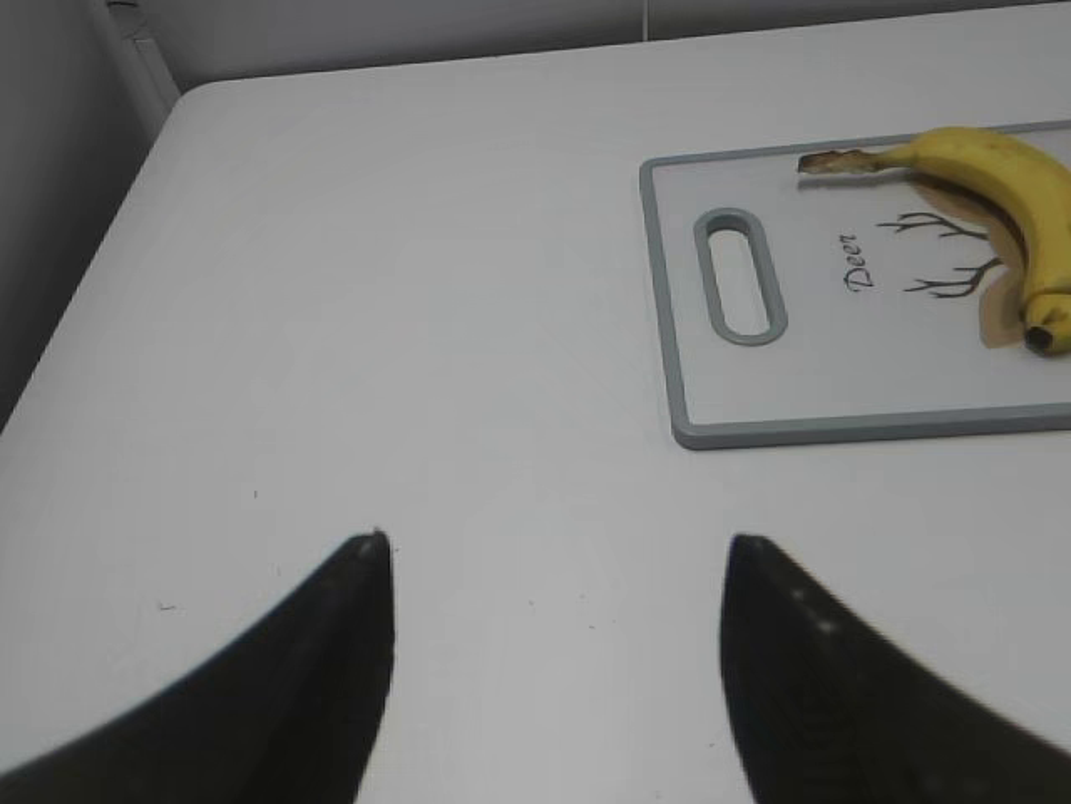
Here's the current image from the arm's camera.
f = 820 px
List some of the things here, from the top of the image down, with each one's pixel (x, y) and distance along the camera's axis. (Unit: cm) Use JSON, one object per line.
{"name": "yellow banana", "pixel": [1033, 188], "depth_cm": 44.7}
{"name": "gray cutting board", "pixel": [891, 330], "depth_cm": 42.8}

